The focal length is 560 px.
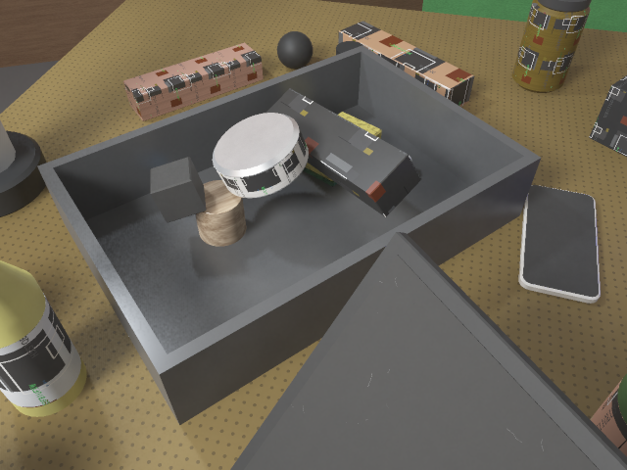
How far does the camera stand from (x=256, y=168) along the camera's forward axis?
0.477 meters

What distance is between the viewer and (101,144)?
0.529 metres

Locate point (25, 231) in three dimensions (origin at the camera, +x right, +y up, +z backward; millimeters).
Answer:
(-286, 3, -555)

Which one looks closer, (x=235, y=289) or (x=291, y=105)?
(x=235, y=289)

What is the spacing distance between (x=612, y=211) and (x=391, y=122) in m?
0.256

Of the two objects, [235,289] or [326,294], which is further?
[235,289]

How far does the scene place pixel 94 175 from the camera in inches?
21.10

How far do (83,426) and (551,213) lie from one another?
46.2 cm

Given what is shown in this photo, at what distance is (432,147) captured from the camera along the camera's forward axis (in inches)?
24.26

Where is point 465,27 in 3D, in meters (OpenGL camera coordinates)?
(0.231, 0.314, -0.846)

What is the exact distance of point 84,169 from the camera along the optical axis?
526mm

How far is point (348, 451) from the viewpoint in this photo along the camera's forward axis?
30.4 centimetres

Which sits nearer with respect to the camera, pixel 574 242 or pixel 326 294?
pixel 326 294

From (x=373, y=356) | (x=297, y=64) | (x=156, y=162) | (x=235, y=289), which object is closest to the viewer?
(x=373, y=356)

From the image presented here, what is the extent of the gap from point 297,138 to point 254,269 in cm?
12.6

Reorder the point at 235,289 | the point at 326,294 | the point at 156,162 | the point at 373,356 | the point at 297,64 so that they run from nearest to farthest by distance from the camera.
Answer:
the point at 373,356 < the point at 326,294 < the point at 235,289 < the point at 156,162 < the point at 297,64

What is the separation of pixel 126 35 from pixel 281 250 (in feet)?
1.644

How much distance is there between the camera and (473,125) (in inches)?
21.67

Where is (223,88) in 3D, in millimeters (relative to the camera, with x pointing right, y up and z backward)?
(-116, 189, -719)

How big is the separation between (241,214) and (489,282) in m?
0.237

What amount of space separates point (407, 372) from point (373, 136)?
26.7 cm

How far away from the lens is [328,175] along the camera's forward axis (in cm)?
54.3

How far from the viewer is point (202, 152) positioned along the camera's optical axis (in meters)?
0.597
